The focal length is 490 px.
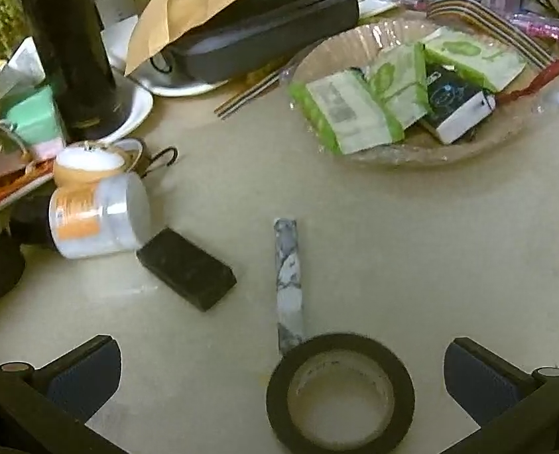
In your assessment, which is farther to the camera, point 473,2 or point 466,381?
point 473,2

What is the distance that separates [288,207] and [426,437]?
0.629 ft

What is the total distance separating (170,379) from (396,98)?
263 millimetres

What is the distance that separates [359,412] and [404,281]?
0.091 meters

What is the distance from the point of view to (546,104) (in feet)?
1.288

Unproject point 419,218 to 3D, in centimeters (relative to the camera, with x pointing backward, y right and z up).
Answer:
(-33.5, 9.7, 0.6)

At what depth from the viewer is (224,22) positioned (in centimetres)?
43.5

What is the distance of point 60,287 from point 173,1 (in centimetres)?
28.3

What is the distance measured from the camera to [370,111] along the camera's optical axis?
1.194 feet

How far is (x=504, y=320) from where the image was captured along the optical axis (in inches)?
10.59

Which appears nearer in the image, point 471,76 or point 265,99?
point 471,76

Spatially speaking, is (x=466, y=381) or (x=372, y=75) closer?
(x=466, y=381)

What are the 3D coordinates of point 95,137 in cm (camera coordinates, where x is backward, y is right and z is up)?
(-46.0, -18.0, 8.7)

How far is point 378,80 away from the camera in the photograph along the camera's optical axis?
409 mm

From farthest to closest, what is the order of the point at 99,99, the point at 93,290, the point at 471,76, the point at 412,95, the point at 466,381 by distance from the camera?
the point at 99,99
the point at 471,76
the point at 412,95
the point at 93,290
the point at 466,381

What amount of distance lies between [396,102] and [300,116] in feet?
0.333

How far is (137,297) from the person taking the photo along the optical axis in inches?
12.69

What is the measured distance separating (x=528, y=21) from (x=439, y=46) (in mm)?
123

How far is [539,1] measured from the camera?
53.4 centimetres

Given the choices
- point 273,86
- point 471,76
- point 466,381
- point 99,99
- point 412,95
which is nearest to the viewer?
point 466,381

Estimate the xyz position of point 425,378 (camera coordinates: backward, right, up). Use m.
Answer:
(-0.254, 0.079, -0.082)

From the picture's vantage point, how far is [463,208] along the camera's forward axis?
0.335m

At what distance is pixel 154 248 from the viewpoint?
1.086ft
